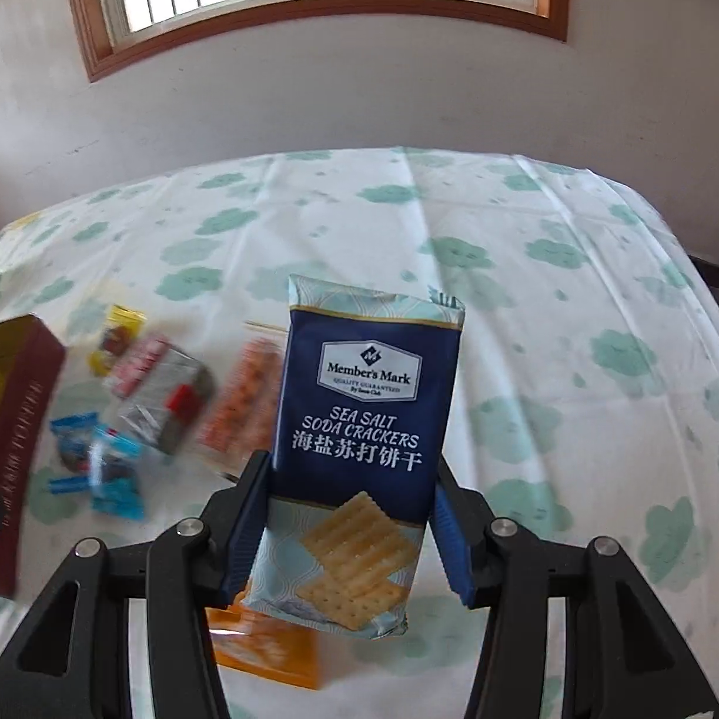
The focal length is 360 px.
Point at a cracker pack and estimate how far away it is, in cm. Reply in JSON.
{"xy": [370, 367], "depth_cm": 10.6}
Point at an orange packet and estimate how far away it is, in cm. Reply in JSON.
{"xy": [252, 643], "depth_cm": 11.7}
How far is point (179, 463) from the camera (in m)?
0.200
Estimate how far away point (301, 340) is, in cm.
10.9
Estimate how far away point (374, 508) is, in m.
0.099
